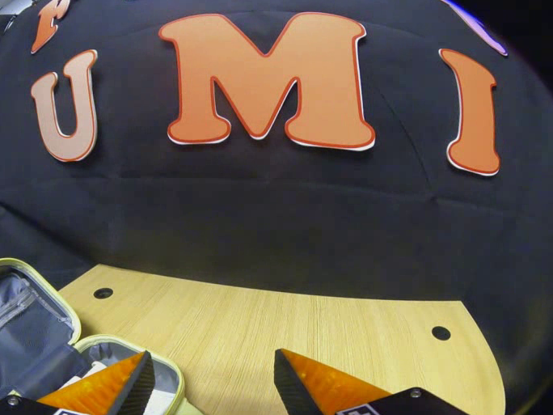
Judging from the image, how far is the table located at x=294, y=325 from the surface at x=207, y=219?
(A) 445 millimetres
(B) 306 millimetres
B

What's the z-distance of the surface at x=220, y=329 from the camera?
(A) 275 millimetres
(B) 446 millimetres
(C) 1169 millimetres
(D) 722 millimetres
B

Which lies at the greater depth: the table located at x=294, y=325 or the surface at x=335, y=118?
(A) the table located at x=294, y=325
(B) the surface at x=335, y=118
A

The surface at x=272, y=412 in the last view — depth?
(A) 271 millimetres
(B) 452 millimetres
A

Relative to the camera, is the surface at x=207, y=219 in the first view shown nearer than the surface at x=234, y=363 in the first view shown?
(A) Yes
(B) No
B

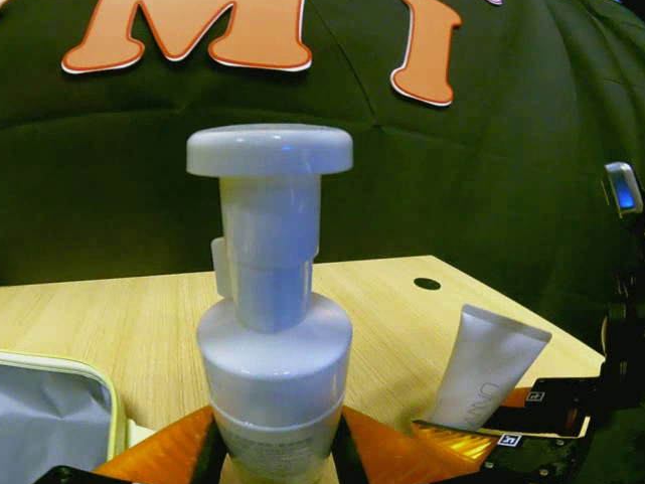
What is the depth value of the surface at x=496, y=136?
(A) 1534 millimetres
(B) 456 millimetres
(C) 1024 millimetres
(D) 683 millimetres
D

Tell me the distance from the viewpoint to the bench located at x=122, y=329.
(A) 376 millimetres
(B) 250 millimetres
A

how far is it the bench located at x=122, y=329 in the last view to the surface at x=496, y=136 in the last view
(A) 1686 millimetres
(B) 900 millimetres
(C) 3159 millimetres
B

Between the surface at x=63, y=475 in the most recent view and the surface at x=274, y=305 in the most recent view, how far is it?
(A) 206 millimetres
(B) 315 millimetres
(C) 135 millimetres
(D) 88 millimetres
D

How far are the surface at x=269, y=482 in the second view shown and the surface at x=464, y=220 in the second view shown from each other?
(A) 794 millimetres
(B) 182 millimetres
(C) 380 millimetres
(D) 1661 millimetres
A

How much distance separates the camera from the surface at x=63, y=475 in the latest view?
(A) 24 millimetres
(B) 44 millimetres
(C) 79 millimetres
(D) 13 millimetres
B

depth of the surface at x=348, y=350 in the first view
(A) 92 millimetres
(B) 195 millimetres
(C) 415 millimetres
C

